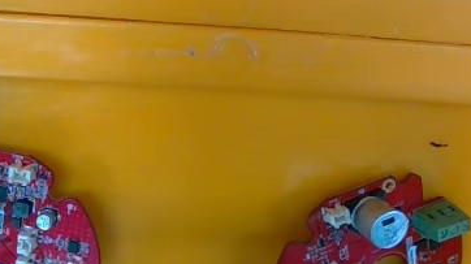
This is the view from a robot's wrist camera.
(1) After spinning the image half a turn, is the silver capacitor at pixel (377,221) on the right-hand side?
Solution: No.
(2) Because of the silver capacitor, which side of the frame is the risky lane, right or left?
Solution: Right.
